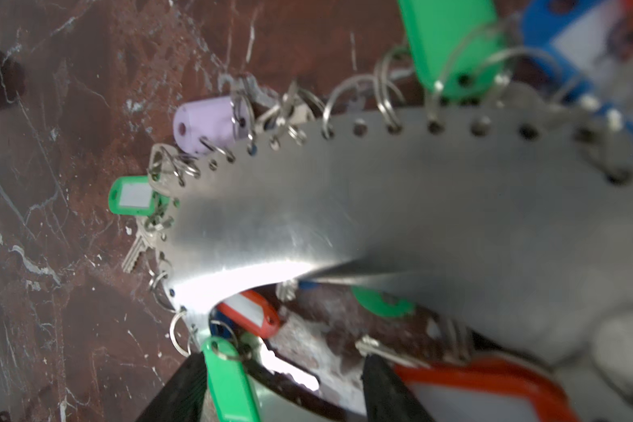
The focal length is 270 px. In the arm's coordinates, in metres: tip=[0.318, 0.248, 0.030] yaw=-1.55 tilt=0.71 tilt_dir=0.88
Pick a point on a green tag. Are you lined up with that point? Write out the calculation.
Green tag: at (232, 394)
Going straight down, the gripper lands at: (304, 341)
Offset right in the picture: about -0.032 m
Offset up in the picture: about -0.026 m
Picture right, in the arm's axes = (cos(yaw), sin(yaw)) = (cos(-1.55), sin(-1.55)) = (0.021, -1.000)
Picture up, in the arm's axes = (-sin(yaw), cos(yaw)) = (1.000, 0.021)
Move = offset right * picture right + offset up * picture up = -0.032 * (0.021, -1.000) + (-0.026) * (1.000, 0.021) = (-0.027, 0.031) m
New position = tip + move = (0.318, 0.248) + (-0.027, 0.031) = (0.291, 0.279) m
Length of the move = sqrt((-0.027)^2 + 0.031^2) = 0.041 m
Lined up (within 0.02 m)? 0.041 >= 0.02, so no
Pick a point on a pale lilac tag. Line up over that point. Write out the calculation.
Pale lilac tag: at (207, 128)
Going straight down, the gripper lands at: (304, 341)
Offset right in the picture: about -0.045 m
Offset up in the picture: about 0.085 m
Picture right, in the arm's axes = (cos(yaw), sin(yaw)) = (cos(-1.55), sin(-1.55)) = (0.021, -1.000)
Picture up, in the arm's axes = (-sin(yaw), cos(yaw)) = (1.000, 0.021)
Move = offset right * picture right + offset up * picture up = -0.045 * (0.021, -1.000) + 0.085 * (1.000, 0.021) = (0.084, 0.047) m
New position = tip + move = (0.318, 0.248) + (0.084, 0.047) = (0.402, 0.295) m
Length of the move = sqrt(0.084^2 + 0.047^2) = 0.096 m
Lined up already (within 0.02 m)? 0.096 >= 0.02, so no
